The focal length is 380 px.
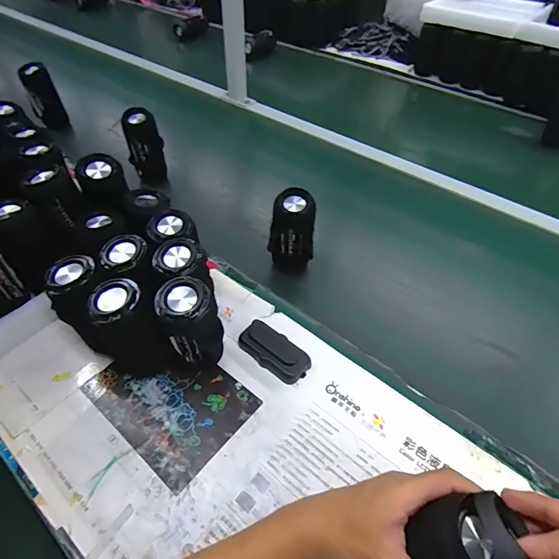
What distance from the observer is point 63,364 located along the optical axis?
0.53 meters

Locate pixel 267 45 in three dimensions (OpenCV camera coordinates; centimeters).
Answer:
(-4.5, -89.8, 146.2)

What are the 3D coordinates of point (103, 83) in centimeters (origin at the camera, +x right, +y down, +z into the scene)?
(-48.0, -53.2, 103.7)

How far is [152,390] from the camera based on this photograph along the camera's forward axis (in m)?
0.51

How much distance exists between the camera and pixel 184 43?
5.257ft

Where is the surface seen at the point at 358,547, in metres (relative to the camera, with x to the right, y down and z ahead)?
(0.063, 0.213, 0.304)

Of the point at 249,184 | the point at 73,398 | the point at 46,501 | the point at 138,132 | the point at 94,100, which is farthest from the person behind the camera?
the point at 249,184

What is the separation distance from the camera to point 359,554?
0.992 feet

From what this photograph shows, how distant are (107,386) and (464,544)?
0.44 meters

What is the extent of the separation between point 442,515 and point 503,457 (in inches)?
8.56

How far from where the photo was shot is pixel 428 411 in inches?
19.61

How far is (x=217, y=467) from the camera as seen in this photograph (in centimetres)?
45.1

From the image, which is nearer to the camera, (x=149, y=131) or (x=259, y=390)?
(x=259, y=390)

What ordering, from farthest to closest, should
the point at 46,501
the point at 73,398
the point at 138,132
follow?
the point at 138,132 > the point at 73,398 > the point at 46,501

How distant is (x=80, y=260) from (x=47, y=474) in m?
0.25

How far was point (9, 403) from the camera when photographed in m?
0.51

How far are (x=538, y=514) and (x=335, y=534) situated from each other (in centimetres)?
15.3

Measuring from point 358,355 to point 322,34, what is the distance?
142.5 cm

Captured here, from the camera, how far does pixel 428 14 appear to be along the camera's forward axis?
1211mm

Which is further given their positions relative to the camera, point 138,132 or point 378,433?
point 138,132

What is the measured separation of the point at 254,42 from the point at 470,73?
77.2cm

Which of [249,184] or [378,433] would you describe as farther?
[249,184]

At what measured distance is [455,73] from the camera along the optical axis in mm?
1266
